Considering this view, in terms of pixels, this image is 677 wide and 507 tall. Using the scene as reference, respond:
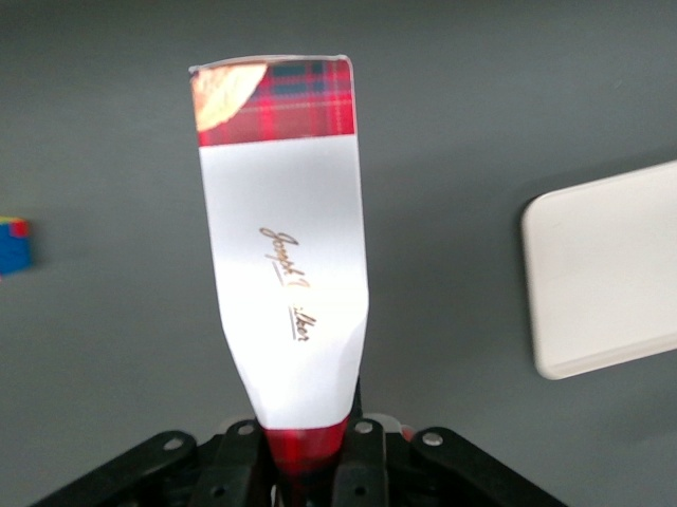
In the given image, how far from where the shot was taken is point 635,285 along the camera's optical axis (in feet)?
1.72

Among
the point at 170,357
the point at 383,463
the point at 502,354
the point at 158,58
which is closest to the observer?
the point at 383,463

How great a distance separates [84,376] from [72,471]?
134 millimetres

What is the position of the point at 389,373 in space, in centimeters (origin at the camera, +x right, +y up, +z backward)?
(6.2, -14.7, -52.5)

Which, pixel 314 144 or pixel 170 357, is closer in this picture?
pixel 314 144

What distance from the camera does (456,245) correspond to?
500mm

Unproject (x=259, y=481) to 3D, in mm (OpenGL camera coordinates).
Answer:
(-20, -55, -101)

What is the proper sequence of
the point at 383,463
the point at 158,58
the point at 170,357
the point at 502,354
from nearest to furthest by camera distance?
the point at 383,463, the point at 158,58, the point at 170,357, the point at 502,354

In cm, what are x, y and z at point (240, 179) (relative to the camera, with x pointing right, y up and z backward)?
(-2.4, 1.9, -9.7)

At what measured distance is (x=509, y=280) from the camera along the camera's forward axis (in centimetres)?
51.6

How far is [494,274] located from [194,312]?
1.214ft

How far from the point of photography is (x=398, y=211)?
0.48m

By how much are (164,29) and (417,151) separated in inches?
11.82

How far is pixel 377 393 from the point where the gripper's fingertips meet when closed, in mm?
390

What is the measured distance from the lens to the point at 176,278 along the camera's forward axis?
1.564 feet

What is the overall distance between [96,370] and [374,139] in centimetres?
43.1

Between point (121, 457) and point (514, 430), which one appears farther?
point (514, 430)

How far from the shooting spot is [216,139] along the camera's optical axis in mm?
96

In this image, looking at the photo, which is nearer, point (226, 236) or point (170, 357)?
point (226, 236)

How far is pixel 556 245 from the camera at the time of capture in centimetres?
50.4

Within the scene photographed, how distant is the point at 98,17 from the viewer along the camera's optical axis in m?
0.42

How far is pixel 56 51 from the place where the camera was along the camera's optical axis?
0.42 metres

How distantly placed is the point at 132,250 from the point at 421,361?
374 millimetres

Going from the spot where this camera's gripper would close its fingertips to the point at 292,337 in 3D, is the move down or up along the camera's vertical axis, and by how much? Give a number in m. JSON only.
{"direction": "up", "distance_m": 0.032}

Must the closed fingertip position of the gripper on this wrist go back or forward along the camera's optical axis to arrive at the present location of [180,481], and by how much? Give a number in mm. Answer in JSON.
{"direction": "back", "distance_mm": 59}

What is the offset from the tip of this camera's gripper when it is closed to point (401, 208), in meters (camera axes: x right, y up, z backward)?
(0.083, 0.112, -0.321)

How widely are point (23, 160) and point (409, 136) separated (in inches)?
16.56
